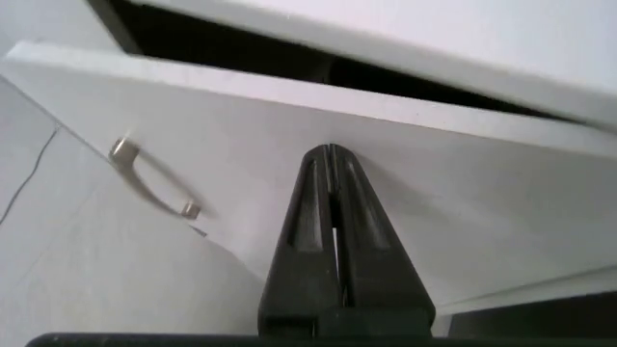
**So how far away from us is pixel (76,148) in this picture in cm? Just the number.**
100.8

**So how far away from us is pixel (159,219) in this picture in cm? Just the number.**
87.2

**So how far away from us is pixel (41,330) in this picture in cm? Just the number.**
78.6

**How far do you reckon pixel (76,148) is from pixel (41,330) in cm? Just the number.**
52.9

